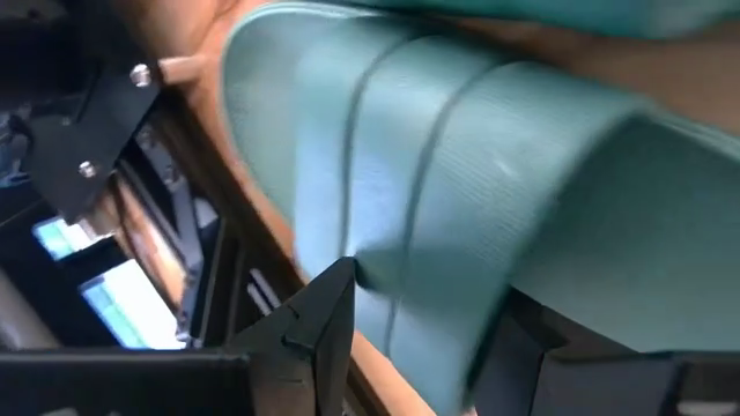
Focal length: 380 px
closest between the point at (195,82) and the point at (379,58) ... the point at (379,58)
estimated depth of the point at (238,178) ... 0.20 m
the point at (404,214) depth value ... 0.09 m
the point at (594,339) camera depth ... 0.06 m
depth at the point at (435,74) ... 0.08 m
